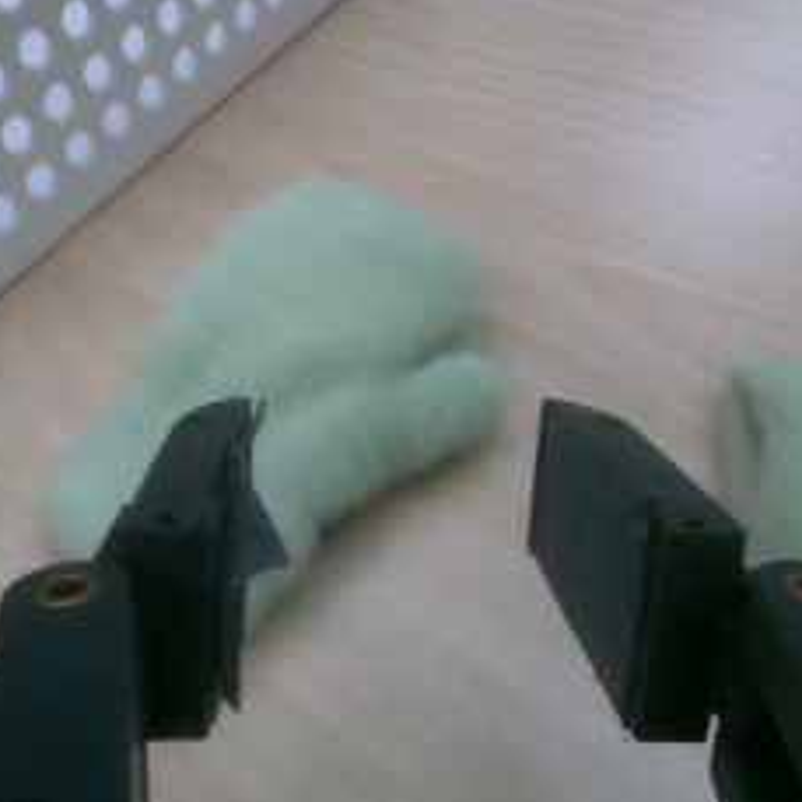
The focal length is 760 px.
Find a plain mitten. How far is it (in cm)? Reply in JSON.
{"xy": [320, 348], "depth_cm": 16.2}
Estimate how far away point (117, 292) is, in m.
0.215
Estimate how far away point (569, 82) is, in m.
0.239
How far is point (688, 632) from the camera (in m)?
0.071
